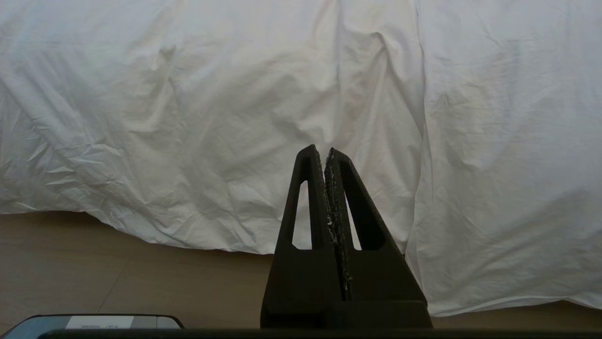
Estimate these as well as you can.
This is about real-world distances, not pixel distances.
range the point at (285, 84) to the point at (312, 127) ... 7.2 centimeters
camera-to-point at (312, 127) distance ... 44.6 centimeters
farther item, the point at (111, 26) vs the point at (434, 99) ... The point at (111, 26)
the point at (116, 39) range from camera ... 48.3 centimeters
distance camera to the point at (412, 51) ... 40.0 centimeters
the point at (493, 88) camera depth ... 37.3 centimeters
